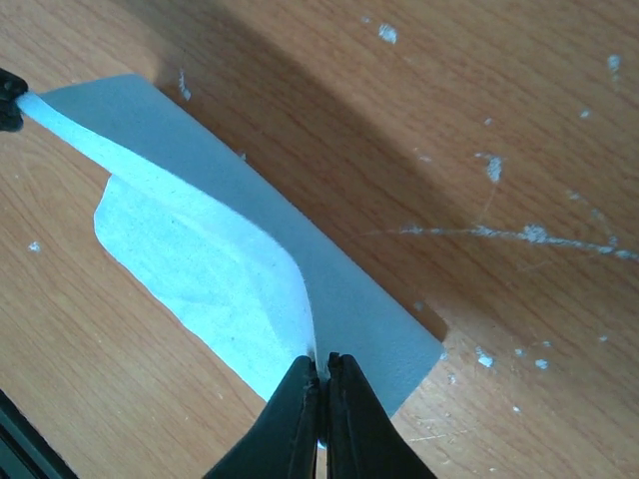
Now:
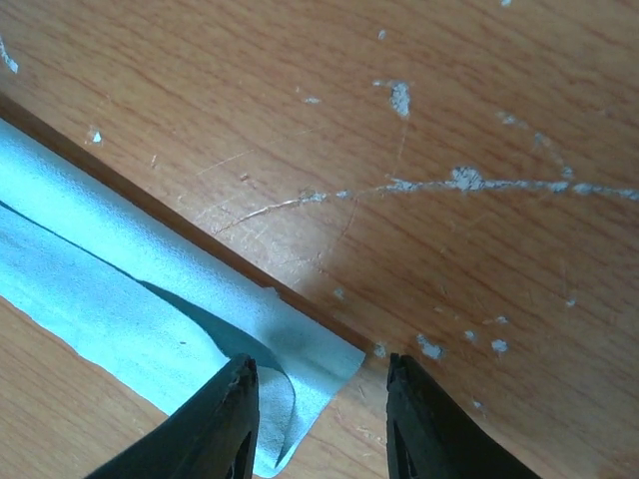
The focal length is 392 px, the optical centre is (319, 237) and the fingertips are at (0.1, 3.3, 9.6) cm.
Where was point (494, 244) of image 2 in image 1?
[549, 285]
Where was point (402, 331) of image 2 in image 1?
[464, 342]
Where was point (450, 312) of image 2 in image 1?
[506, 333]
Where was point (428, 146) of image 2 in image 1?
[510, 205]
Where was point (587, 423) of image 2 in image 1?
[603, 436]
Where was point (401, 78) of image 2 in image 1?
[497, 154]
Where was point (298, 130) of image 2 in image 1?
[409, 178]
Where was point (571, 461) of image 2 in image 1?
[587, 466]
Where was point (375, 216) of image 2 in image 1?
[459, 250]
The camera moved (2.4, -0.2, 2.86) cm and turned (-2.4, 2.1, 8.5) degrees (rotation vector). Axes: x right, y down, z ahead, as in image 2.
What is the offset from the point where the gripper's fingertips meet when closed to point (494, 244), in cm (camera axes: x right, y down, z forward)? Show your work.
Match in image 1: (549, 285)
Lens distortion: small
Without the rotation = (549, 285) rotated by (2.4, -2.1, -8.5) degrees = (533, 235)
Disparity in x = 533 − 494 = 39 px
Pixels from centre = 533 − 319 = 214 px
Depth = (focal length × move right − pixels from centre × move ahead) ÷ disparity = (392 × 2.4 − 214 × 2.86) ÷ 39 = (940.8 − 612.04) ÷ 39 = 328.76 ÷ 39 = 8.4 cm
Right of the camera = (x − centre x) × depth ÷ focal length = (494 − 319) × 8.4 ÷ 392 = 3.8 cm
Down from the camera = (y − centre y) × depth ÷ focal length = (244 − 237) × 8.4 ÷ 392 = 0.2 cm
From the fingertips = (right, down, depth) − fingertips = (3.8, 0.2, 8.4) − (0.1, 3.3, 9.6) = (3.7, -3.1, -1.2) cm
Would the fingertips close on that exact spot? no
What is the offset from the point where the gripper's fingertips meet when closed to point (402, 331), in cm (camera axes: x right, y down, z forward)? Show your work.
Match in image 1: (464, 342)
Lens distortion: small
Without the rotation = (464, 342) rotated by (2.4, -2.1, -8.5) degrees = (459, 302)
Disparity in x = 459 − 402 = 57 px
Pixels from centre = 459 − 319 = 140 px
Depth = (focal length × move right − pixels from centre × move ahead) ÷ disparity = (392 × 2.4 − 140 × 2.86) ÷ 57 = (940.8 − 400.4) ÷ 57 = 540.4 ÷ 57 = 9.5 cm
Right of the camera = (x − centre x) × depth ÷ focal length = (402 − 319) × 9.5 ÷ 392 = 2.0 cm
Down from the camera = (y − centre y) × depth ÷ focal length = (331 − 237) × 9.5 ÷ 392 = 2.3 cm
From the fingertips = (right, down, depth) − fingertips = (2.0, 2.3, 9.5) − (0.1, 3.3, 9.6) = (1.9, -1.0, -0.1) cm
Would the fingertips close on that exact spot? yes
